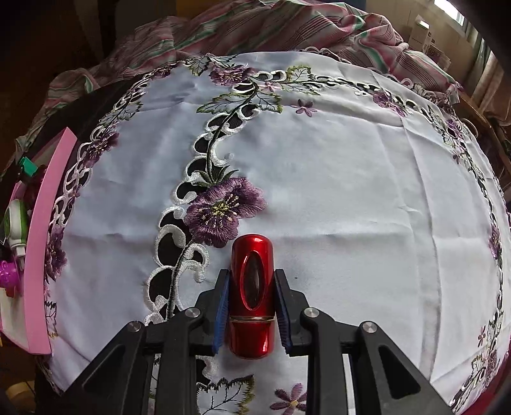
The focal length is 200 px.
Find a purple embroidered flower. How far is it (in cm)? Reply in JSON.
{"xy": [211, 216], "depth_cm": 14.0}
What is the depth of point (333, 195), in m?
0.14
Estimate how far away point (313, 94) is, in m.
0.19
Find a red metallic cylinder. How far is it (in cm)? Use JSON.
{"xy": [251, 287], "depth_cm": 10.3}
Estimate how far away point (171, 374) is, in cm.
4.4
